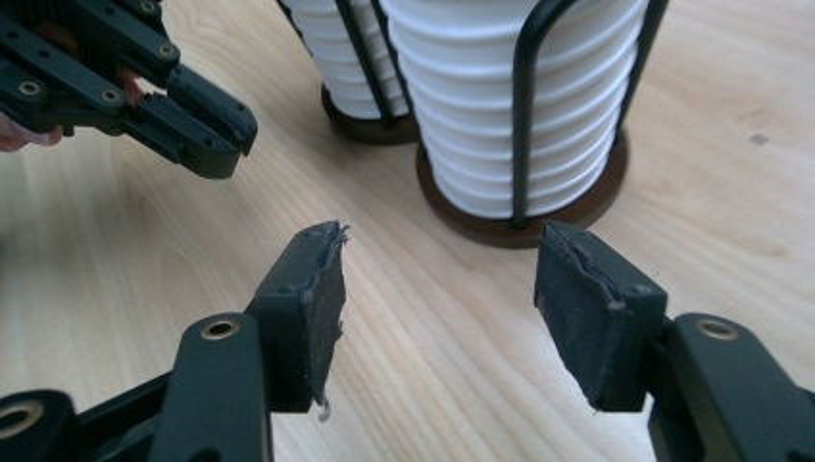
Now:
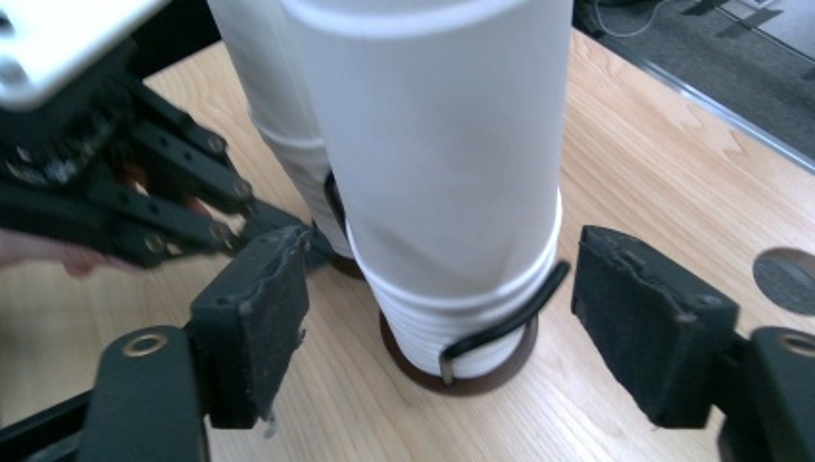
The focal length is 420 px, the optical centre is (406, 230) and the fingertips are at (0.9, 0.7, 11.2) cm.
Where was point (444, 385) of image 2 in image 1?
[515, 228]
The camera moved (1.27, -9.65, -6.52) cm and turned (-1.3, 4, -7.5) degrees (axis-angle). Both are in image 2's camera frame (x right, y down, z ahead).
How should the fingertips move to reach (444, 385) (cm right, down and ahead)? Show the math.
Same point in image 1: (515, 228)
Lens distortion: small
Corrected for the turn = (515, 228) rotated by (1.3, -4, 7.5) degrees = (484, 231)
Parallax in y = 231 − 385 = -154 px
Pixels from centre = 231 − 230 = 1 px
Depth = (focal length × move down − pixels from centre × move ahead) ÷ parallax = (420 × (-9.65) − 1 × (-6.52)) ÷ (-154) = (-4053 − (-6.52)) ÷ (-154) = -4046.48 ÷ (-154) = 26.3 cm
Right of the camera = (x − centre x) × depth ÷ focal length = (444 − 406) × 26.3 ÷ 420 = 2.4 cm
Down from the camera = (y − centre y) × depth ÷ focal length = (385 − 230) × 26.3 ÷ 420 = 9.7 cm
Offset = (right, down, depth) − fingertips = (2.4, 9.7, 26.3) − (0.9, 0.7, 11.2) = (1.5, 9.0, 15.1) cm
If I closed now, would that point be between the fingertips? no
